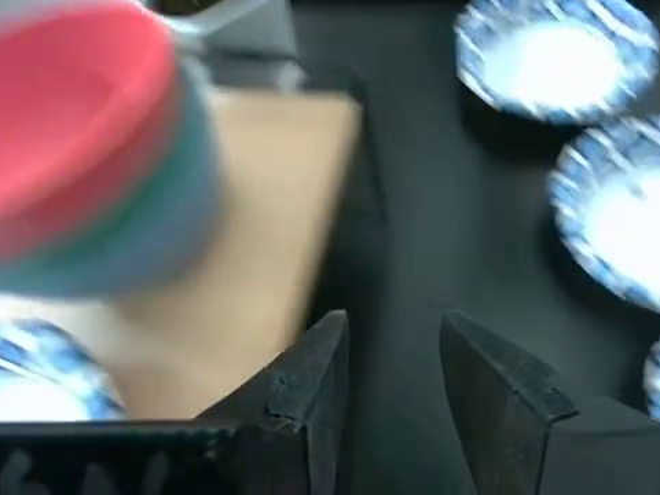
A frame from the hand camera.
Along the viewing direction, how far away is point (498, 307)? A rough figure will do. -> Looks like 37 centimetres.
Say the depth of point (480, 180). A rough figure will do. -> Its depth is about 42 centimetres.
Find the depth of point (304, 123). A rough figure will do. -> Around 30 centimetres.
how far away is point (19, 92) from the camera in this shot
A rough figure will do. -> I'd say 24 centimetres.
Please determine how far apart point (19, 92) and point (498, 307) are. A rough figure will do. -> approx 35 centimetres
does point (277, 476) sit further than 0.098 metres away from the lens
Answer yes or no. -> No.
